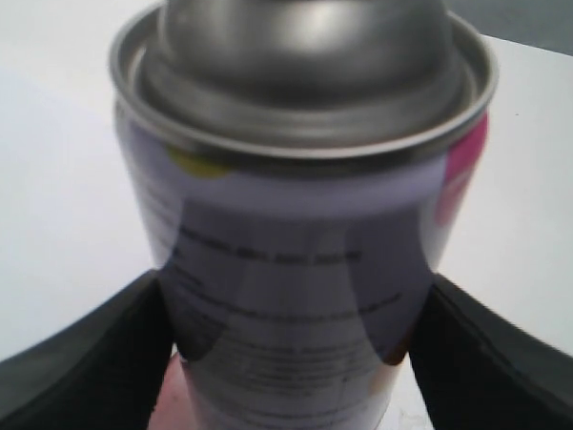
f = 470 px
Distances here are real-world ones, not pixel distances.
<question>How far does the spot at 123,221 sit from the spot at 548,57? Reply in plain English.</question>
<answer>The distance separating the spot at 548,57 and the spot at 123,221 is roughly 0.382 metres.</answer>
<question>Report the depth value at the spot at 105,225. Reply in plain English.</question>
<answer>The spot at 105,225 is at a depth of 0.239 metres.</answer>
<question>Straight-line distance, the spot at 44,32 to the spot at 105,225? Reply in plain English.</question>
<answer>Measured in 3D, the distance from the spot at 44,32 to the spot at 105,225 is 0.238 metres.</answer>
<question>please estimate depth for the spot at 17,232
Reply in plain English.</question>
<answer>The spot at 17,232 sits 0.233 metres from the camera.</answer>
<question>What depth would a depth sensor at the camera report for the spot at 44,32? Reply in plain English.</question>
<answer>The scene depth at the spot at 44,32 is 0.384 metres.</answer>
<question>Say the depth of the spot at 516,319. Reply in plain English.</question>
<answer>From the lens, the spot at 516,319 is about 0.219 metres away.</answer>
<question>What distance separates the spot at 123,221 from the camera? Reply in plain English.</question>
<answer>The distance from the camera to the spot at 123,221 is 0.242 metres.</answer>
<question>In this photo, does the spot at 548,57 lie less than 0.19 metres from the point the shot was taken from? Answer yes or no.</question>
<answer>no</answer>
